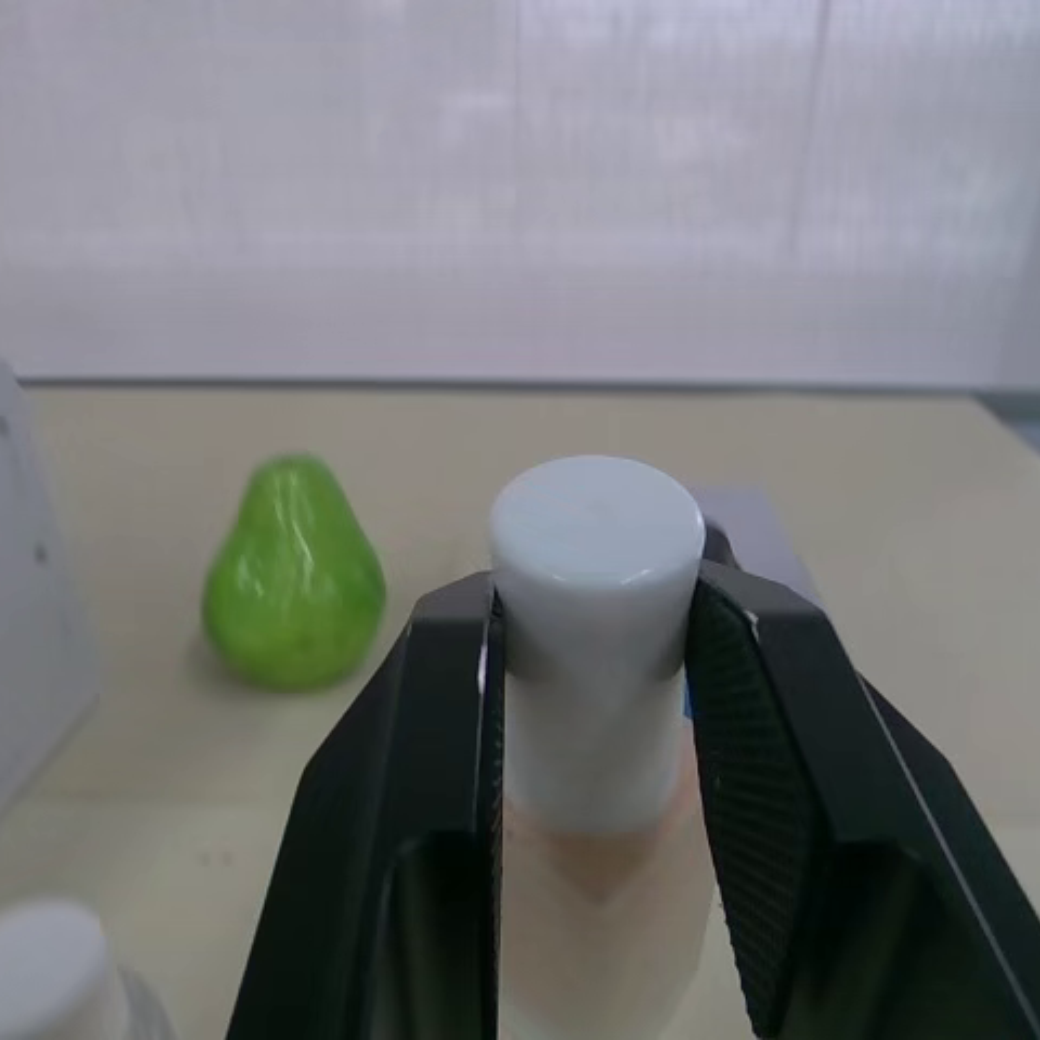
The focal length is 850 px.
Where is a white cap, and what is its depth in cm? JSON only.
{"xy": [592, 542], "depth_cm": 9.1}
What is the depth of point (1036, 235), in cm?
64.1
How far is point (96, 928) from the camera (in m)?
0.136
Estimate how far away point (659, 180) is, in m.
0.636
